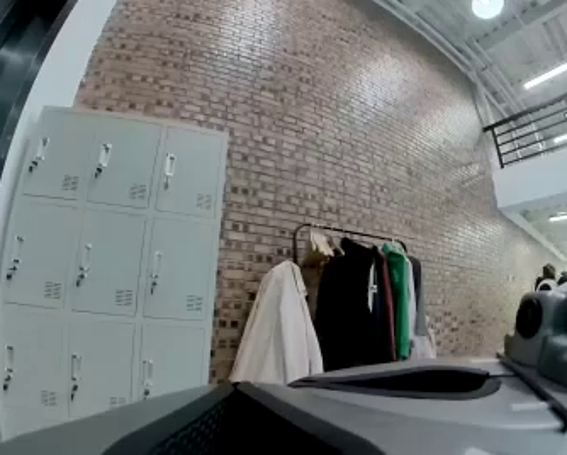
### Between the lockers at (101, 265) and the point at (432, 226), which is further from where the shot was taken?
The point at (432, 226)

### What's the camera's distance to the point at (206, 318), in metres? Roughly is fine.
Roughly 0.98 m

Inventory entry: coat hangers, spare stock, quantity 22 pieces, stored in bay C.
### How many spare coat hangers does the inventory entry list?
The entry lists 22 pieces.

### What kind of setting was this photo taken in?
It was taken indoors, in a high-ceilinged room with a brick wall.

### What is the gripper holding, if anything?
Nothing that can be seen

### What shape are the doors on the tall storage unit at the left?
The doors are rectangular.

